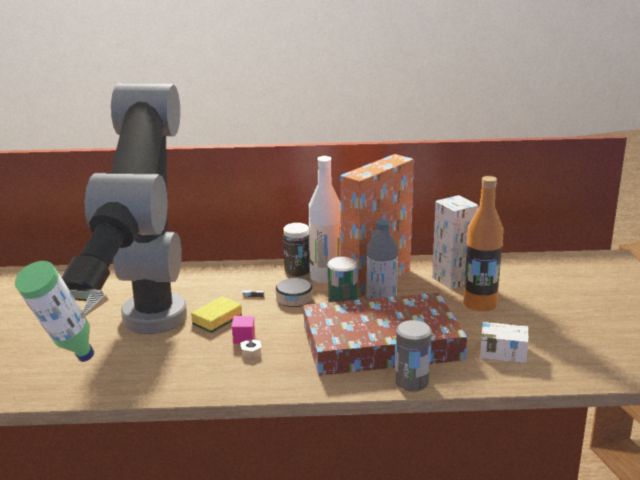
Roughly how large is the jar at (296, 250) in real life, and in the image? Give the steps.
Physical span ≈ 12.6 cm
Opposite edges: (296, 223), (296, 275)
Span in pixels = 275 - 223 = 52 px
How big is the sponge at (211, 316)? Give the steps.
Physical span ≈ 10.8 cm
Opposite edges: (195, 325), (238, 303)
Span in pixels = √((238 - 195)² + (325 - 303)²) = 48 px
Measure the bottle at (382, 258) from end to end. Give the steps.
Physical span ≈ 17.7 cm
Opposite edges: (382, 220), (382, 297)
Span in pixels = 297 - 220 = 77 px
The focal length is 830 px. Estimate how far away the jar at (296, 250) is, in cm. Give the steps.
Distance = focal length · physical span / span in pixels = 830 · 12.6 / 52 = 201.1 cm
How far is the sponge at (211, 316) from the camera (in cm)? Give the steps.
Distance = focal length · physical span / span in pixels = 830 · 10.8 / 48 = 186.8 cm
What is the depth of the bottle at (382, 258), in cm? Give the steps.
Distance = focal length · physical span / span in pixels = 830 · 17.7 / 77 = 190.8 cm
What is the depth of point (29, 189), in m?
2.16
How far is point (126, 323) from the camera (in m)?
1.79
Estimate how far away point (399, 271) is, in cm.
201.3
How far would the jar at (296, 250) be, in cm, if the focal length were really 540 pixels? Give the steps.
Distance = focal length · physical span / span in pixels = 540 · 12.6 / 52 = 130.8 cm
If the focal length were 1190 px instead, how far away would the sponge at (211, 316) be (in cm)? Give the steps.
Distance = focal length · physical span / span in pixels = 1190 · 10.8 / 48 = 267.8 cm
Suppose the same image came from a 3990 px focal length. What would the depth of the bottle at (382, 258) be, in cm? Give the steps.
Distance = focal length · physical span / span in pixels = 3990 · 17.7 / 77 = 917.2 cm
